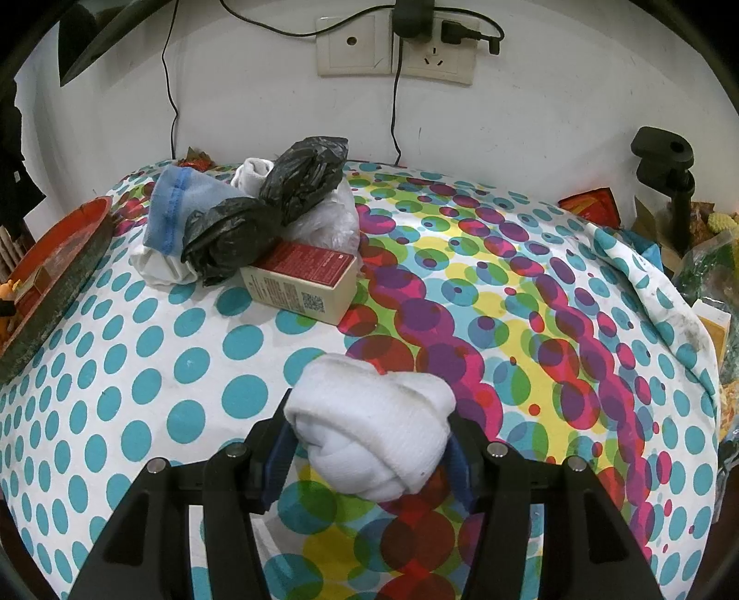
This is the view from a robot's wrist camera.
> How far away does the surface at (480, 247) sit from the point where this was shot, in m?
0.205 m.
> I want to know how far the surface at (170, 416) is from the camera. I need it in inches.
4.7 in.
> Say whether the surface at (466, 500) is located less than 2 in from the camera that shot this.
Nope.
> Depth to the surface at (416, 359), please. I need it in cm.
14.3 cm.
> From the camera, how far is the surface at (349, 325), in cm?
15.8 cm.
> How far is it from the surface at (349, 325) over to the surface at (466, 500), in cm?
11.1 cm.
